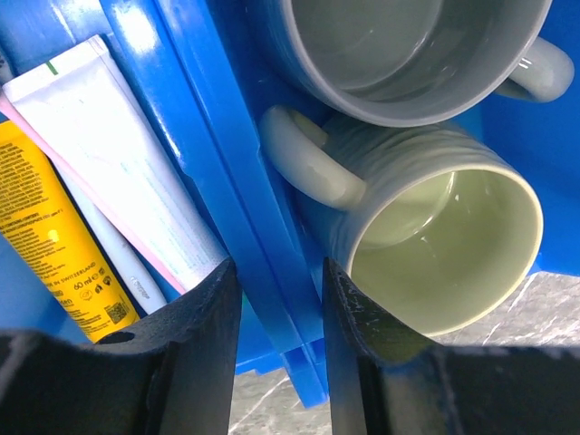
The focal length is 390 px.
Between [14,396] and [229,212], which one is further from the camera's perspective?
[229,212]

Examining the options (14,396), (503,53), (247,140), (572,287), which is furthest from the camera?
(572,287)

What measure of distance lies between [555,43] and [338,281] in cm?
13.5

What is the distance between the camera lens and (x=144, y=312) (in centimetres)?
25.6

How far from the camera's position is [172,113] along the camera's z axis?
0.105 meters

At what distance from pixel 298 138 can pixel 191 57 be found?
59 millimetres

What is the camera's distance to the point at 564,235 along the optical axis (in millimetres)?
195

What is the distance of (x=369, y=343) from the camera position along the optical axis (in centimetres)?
7.0

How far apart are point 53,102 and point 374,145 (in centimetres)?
14.6

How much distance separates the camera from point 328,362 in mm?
111

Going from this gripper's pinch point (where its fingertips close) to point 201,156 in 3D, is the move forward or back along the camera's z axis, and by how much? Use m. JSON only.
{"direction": "back", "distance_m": 0.039}

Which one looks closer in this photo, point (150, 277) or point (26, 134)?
point (26, 134)

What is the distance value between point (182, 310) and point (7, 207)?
163 millimetres

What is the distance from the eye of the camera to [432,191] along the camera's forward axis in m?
0.201

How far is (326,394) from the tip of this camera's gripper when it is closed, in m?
0.060

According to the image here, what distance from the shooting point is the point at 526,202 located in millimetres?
157

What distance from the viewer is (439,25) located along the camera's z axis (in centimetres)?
18.0

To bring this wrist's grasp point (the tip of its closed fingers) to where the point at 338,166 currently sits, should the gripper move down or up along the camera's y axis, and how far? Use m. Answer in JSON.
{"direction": "up", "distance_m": 0.038}

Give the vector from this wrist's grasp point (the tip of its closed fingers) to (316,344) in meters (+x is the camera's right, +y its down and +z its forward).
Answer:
(0.012, 0.031, 0.000)

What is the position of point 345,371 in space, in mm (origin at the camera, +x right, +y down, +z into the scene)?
(11, 30, 75)

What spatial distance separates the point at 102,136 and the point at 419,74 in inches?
5.88

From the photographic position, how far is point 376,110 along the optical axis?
135 mm

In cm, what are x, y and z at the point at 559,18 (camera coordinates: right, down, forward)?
(10.4, -7.7, 14.7)

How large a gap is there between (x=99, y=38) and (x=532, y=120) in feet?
0.675

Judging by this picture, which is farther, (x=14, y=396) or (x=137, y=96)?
(x=137, y=96)

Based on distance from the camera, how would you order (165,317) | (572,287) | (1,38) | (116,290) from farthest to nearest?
(572,287), (116,290), (1,38), (165,317)

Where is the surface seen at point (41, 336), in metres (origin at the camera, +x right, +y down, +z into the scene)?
(-0.024, 0.011, 0.037)
